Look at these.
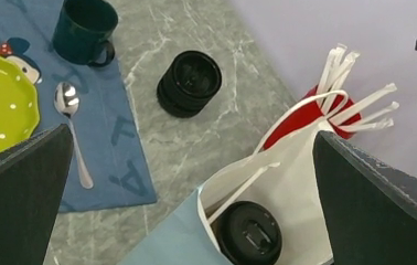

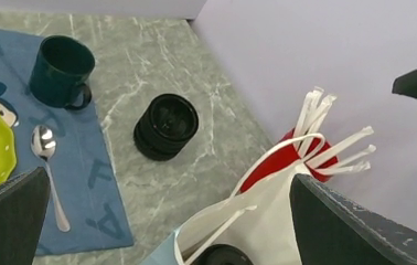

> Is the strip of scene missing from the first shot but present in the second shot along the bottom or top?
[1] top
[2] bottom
1
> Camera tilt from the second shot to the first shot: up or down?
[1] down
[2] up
1
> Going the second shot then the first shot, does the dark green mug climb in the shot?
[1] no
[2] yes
2
